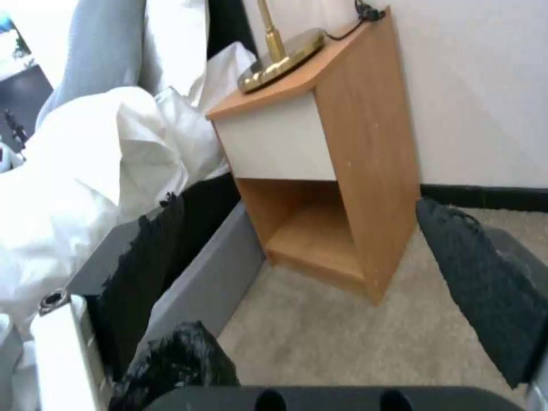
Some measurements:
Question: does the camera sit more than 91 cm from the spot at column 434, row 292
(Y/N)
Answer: N

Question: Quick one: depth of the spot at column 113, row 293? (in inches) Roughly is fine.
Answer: 3 in

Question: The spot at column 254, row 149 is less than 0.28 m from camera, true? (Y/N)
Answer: N

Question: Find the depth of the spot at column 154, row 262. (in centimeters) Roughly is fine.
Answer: 10 cm

